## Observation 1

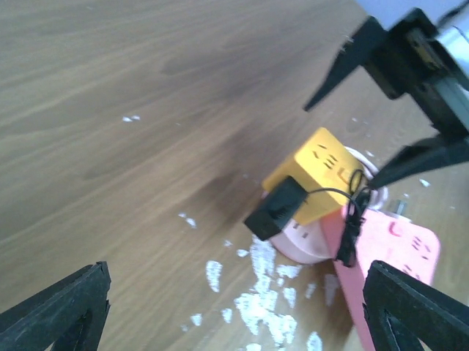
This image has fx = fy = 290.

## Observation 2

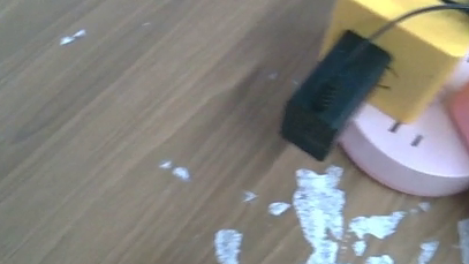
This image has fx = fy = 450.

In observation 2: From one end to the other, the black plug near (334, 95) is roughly 5.7 cm.
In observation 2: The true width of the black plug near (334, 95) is 2.5 cm.
